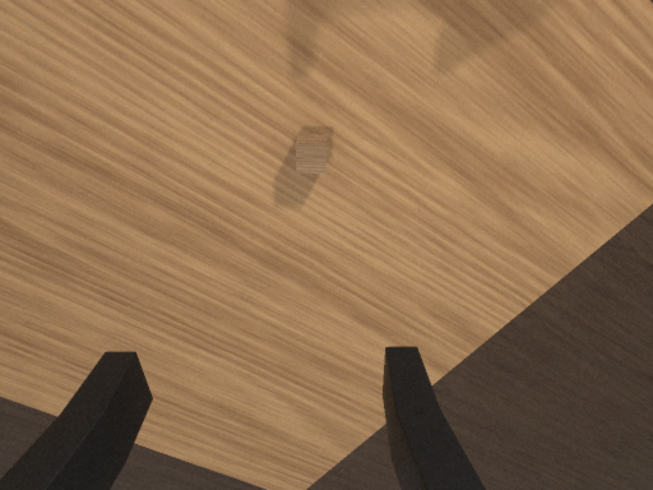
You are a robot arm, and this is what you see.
The cube at 311,153 is at a depth of 30 cm.
The spot at pixel 514,363 is farther from the camera than the spot at pixel 404,171 by 120 cm.
Going straight from the spot at pixel 258,429 to the cube at 311,153 covers 36 cm.
